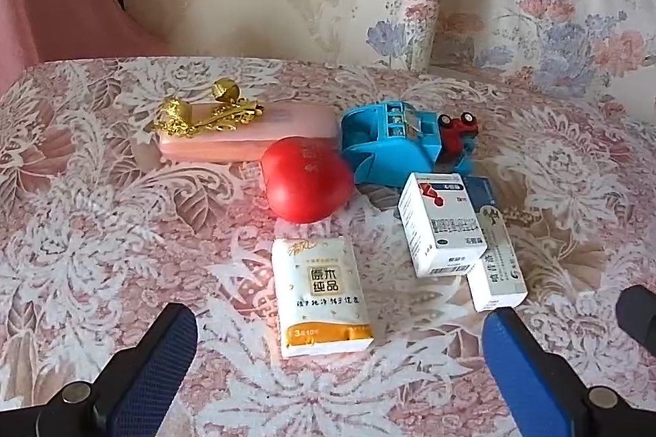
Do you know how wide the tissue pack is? 5.1 centimetres.
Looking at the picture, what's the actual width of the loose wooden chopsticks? I don't see any loose wooden chopsticks in this image.
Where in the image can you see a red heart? (306, 179)
